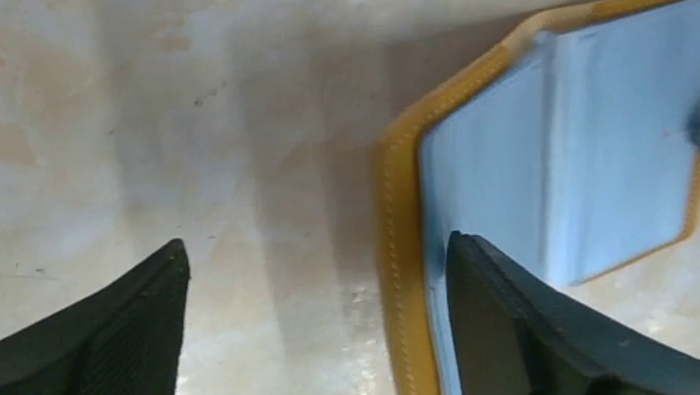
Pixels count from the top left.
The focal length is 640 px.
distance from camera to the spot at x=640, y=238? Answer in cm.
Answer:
23.5 centimetres.
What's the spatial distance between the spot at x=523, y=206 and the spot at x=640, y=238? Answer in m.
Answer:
0.069 metres.
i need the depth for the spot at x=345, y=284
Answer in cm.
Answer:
20.0 centimetres.
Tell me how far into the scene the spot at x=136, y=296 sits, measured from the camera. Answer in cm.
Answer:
10.6 centimetres.
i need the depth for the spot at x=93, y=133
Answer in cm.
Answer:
14.8 centimetres.
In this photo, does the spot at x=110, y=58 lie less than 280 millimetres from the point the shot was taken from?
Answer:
Yes.
